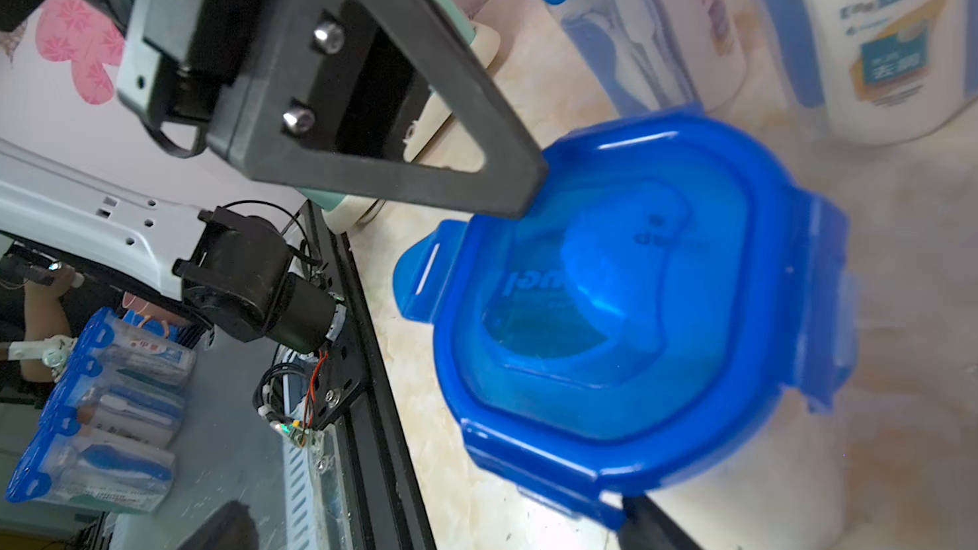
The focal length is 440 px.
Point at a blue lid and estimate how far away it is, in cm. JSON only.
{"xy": [629, 319], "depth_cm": 9.3}
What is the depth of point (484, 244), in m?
0.129
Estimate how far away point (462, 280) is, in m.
0.127
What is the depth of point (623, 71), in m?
0.251
